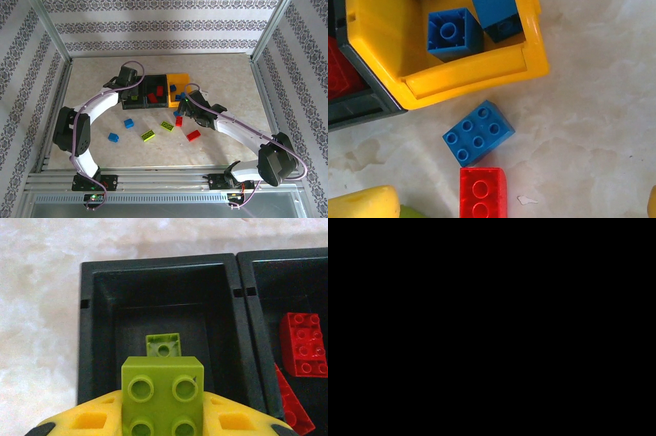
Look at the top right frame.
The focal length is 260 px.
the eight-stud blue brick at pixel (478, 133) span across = 3.3 cm
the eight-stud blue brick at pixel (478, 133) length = 4.9 cm
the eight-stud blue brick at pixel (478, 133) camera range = 19.8 cm
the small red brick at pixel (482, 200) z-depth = 18.9 cm
